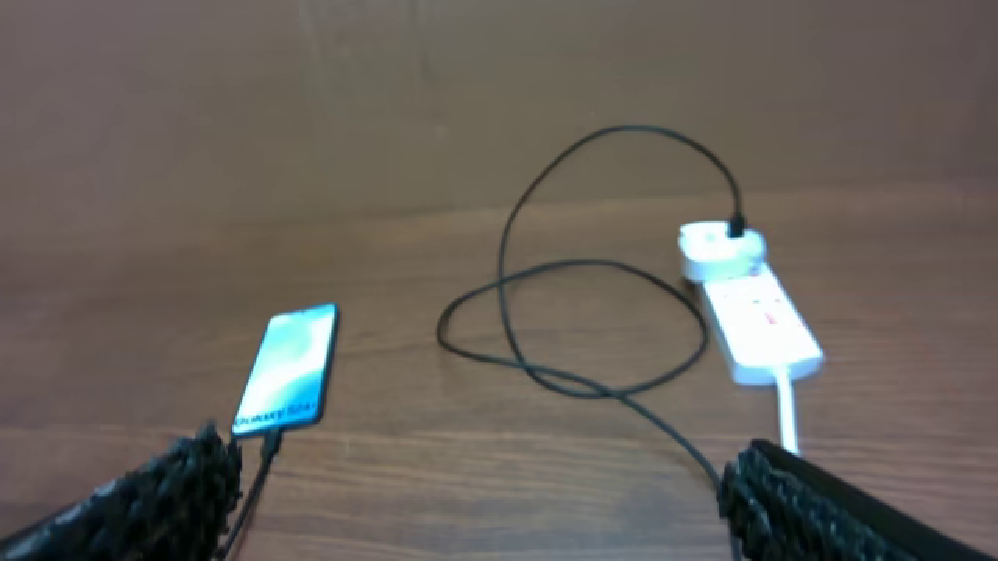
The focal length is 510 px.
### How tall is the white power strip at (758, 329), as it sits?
2.7 centimeters

